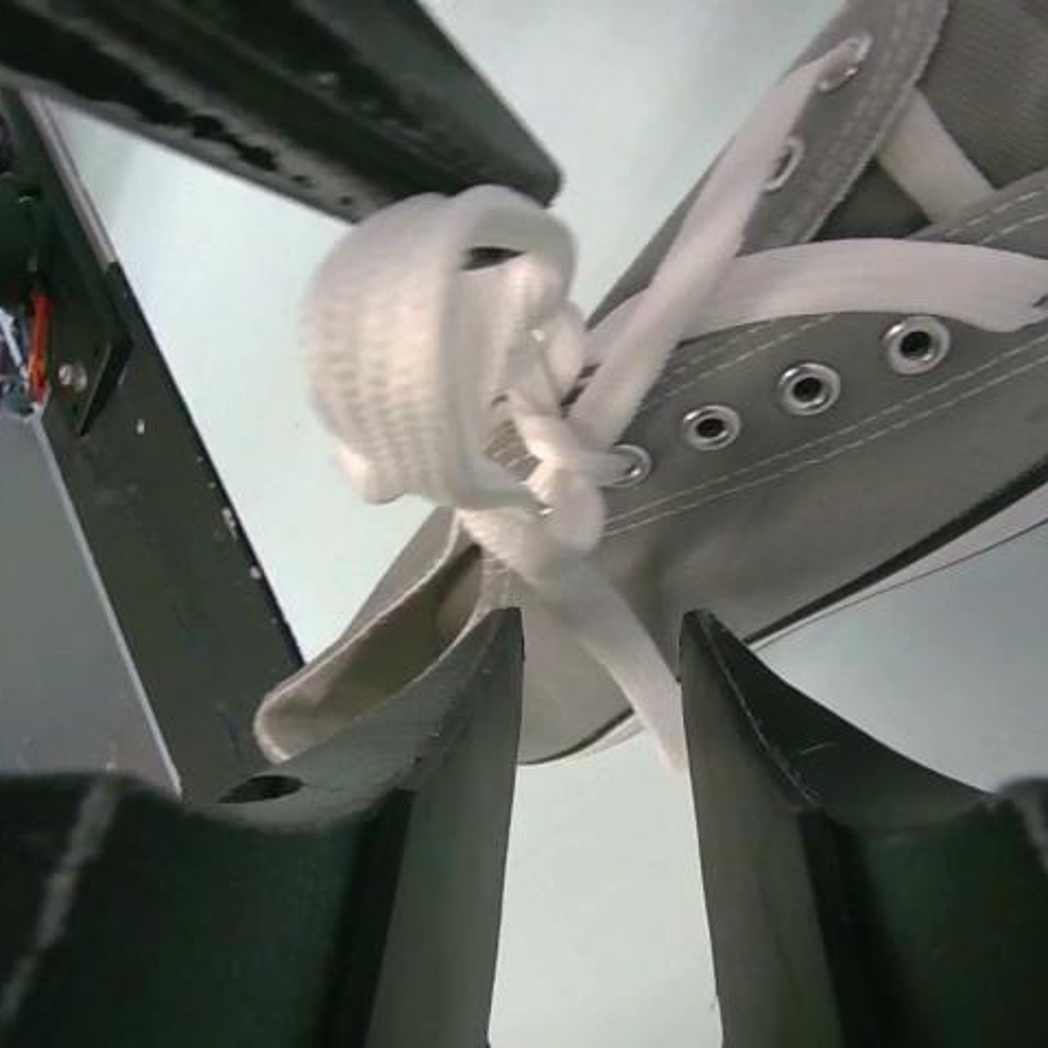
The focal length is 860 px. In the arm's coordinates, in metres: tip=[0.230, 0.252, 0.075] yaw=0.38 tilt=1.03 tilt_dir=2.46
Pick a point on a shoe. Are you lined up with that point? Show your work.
Shoe: at (977, 274)
Spot straight below the gripper: (605, 623)
Gap right in the image ~ 0.062 m
Gap up in the image ~ 0.052 m
Image right, in the arm's axes = (cos(yaw), sin(yaw)) = (cos(0.38), sin(0.38)) = (0.929, 0.371)
Image up, in the arm's axes = (-sin(yaw), cos(yaw)) = (-0.371, 0.929)
Move = gap right * image right + gap up * image up = 0.062 * (0.929, 0.371) + 0.052 * (-0.371, 0.929) = (0.038, 0.071) m
Goal = tip + move = (0.230, 0.252) + (0.038, 0.071) = (0.268, 0.323) m
Distance to move = sqrt(0.038**2 + 0.071**2) = 0.081 m
Lined up (within 0.02 m)? 0.081 >= 0.02, so no
